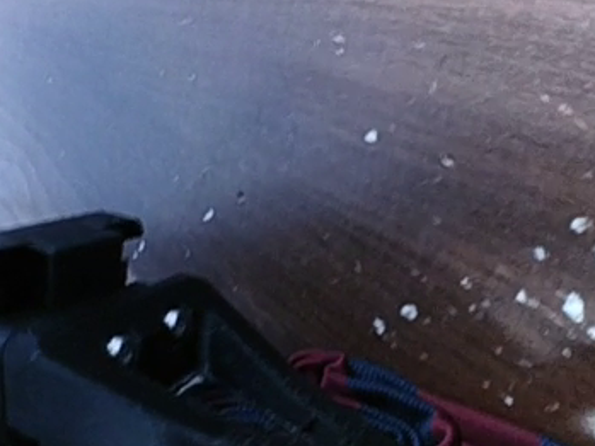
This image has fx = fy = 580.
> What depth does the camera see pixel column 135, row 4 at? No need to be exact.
22 cm.
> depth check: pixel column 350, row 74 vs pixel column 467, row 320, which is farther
Pixel column 350, row 74.
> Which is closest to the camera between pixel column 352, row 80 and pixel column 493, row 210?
Pixel column 493, row 210.
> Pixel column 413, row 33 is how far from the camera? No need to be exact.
12 cm.
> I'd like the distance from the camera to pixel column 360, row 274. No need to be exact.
14 cm.
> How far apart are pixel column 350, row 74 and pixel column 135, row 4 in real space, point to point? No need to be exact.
13 cm.
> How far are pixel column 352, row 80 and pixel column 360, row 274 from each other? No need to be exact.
5 cm.
